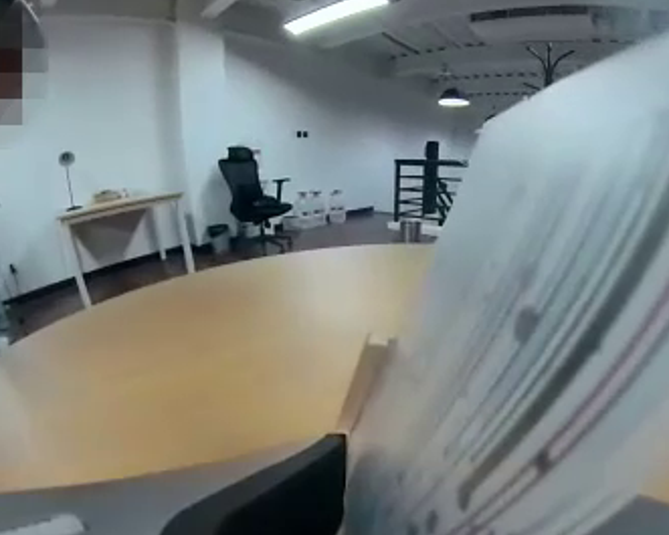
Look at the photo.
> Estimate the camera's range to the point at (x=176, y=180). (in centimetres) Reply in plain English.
The point at (x=176, y=180) is at a depth of 356.4 cm.
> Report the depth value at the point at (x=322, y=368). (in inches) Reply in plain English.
The camera sees the point at (x=322, y=368) at a depth of 8.7 in.
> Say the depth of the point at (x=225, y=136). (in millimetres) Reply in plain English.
The point at (x=225, y=136) sits 3821 mm from the camera.
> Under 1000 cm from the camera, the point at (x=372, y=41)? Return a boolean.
true
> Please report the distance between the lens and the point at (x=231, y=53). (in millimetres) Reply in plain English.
From the viewpoint of this photo, the point at (x=231, y=53) is 3545 mm away.
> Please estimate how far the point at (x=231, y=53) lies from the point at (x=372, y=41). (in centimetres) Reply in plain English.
Going straight from the point at (x=231, y=53) to the point at (x=372, y=41) covers 257.5 cm.
